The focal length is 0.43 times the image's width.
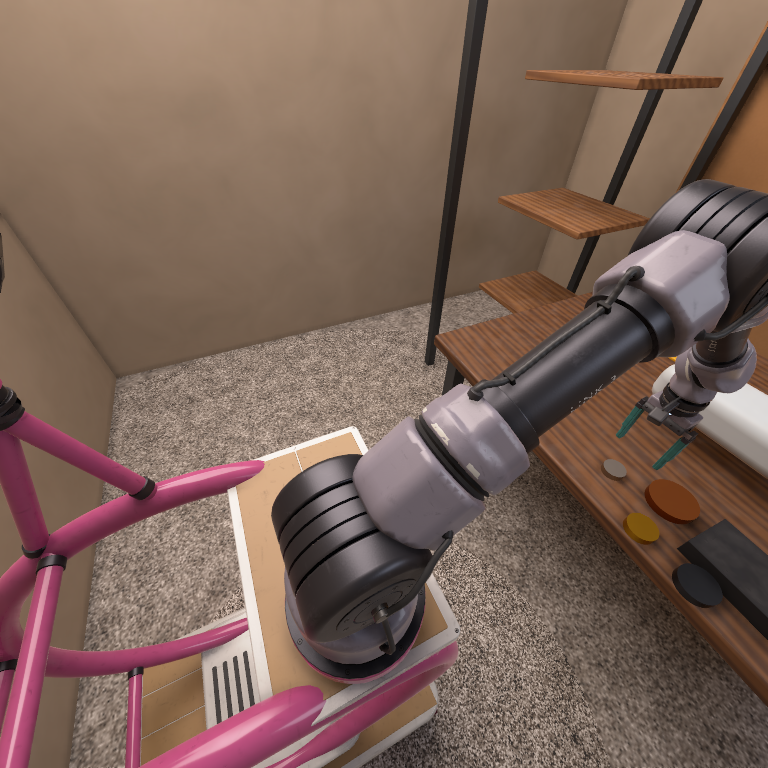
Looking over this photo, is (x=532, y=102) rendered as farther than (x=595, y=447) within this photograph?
Yes

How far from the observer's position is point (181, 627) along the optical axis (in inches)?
50.41

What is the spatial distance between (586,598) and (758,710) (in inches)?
21.09

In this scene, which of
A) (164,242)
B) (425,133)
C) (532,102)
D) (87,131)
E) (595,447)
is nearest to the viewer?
(595,447)

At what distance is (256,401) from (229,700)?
1.422 m

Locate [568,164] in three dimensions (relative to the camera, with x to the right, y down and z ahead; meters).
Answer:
(1.398, -1.663, 2.650)

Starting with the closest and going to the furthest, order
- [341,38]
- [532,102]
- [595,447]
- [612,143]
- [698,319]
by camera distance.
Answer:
[698,319] < [595,447] < [341,38] < [532,102] < [612,143]

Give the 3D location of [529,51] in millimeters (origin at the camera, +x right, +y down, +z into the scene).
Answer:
(845, -1931, 2031)

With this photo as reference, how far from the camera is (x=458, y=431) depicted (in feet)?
0.930

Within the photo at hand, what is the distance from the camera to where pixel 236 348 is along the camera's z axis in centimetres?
245.2

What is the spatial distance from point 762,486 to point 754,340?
1283 millimetres

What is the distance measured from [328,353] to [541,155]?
207.7 cm

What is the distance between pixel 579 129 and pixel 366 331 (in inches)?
82.36

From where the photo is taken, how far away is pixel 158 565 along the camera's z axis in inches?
56.36

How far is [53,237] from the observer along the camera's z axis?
1.665 metres

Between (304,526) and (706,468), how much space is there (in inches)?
45.83

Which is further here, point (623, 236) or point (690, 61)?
point (623, 236)

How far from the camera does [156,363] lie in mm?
2275

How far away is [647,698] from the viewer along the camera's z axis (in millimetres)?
1158

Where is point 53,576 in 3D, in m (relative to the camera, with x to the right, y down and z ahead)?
(-0.475, 0.276, 0.502)

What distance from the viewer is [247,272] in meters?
2.152

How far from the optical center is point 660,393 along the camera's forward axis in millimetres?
695
